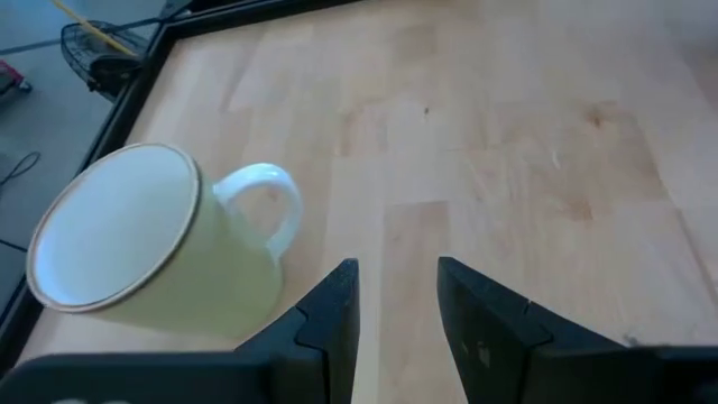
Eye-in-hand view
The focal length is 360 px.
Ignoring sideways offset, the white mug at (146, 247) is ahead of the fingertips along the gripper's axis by 5 cm.
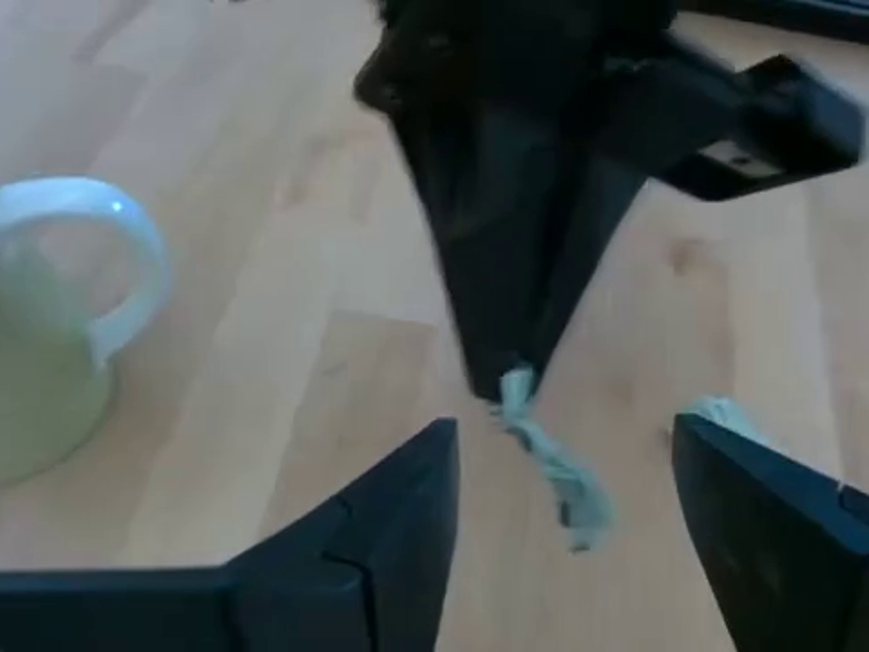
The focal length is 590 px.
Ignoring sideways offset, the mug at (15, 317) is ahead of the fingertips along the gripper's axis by 7 cm.
